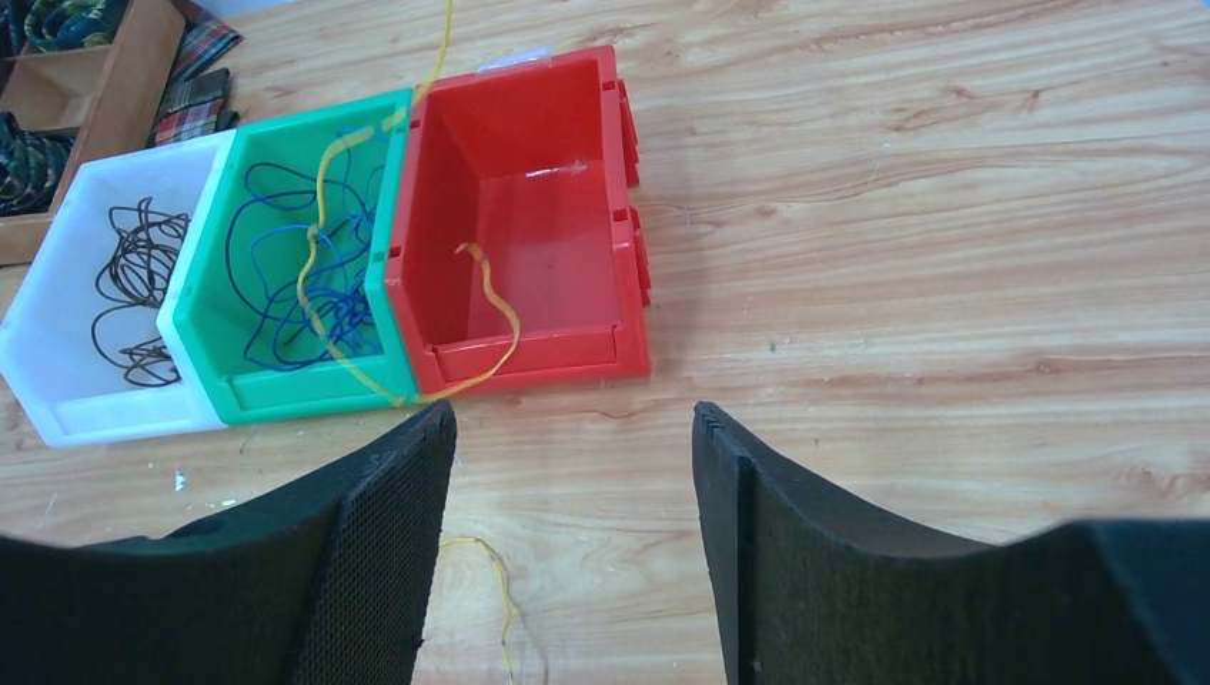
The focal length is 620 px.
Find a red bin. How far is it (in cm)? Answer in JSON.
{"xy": [518, 177], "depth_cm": 41.2}
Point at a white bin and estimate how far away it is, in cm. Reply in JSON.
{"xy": [86, 407], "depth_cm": 35.1}
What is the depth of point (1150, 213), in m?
0.307
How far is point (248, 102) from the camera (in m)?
0.533
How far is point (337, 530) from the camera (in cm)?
8.0
